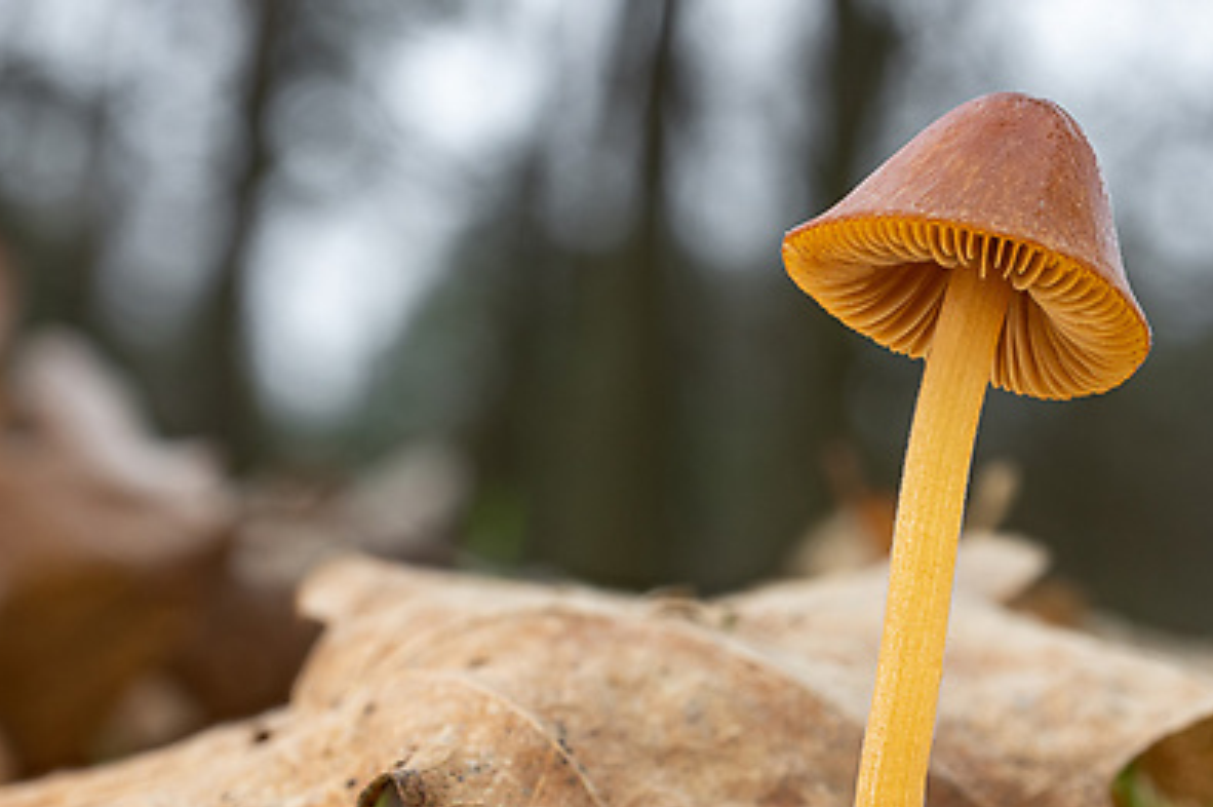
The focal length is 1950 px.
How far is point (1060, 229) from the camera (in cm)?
10.9
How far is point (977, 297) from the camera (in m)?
0.120
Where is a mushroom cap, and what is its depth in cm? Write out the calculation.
Position in the image: (992, 226)
Opposite edges: (838, 204), (1134, 297)
Size in the image = √((1134 − 838)² + (297 − 204)²) = 310 px
Physical size ≈ 1.8 cm
Distance from the camera = focal length × physical size / size in the image = 1950 × 1.8 / 310 = 11.3 cm
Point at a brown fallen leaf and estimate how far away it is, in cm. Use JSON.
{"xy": [549, 793], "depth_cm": 12.6}
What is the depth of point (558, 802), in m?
0.126
